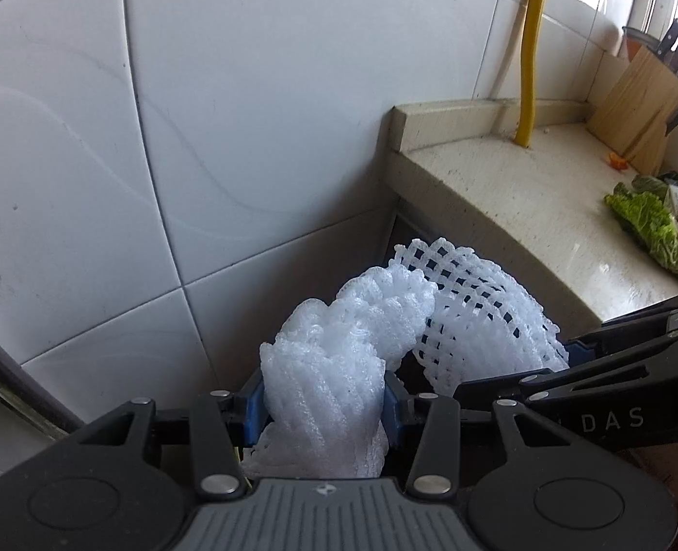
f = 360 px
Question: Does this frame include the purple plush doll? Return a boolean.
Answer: False

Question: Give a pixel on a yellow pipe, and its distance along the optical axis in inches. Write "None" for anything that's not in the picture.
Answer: (533, 54), 12.2in

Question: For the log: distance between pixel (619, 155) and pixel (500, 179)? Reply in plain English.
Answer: The real-world distance between pixel (619, 155) and pixel (500, 179) is approximately 16.3in.

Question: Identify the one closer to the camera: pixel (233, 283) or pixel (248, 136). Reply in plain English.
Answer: Depth-wise, of pixel (233, 283) and pixel (248, 136), the nearer is pixel (248, 136).

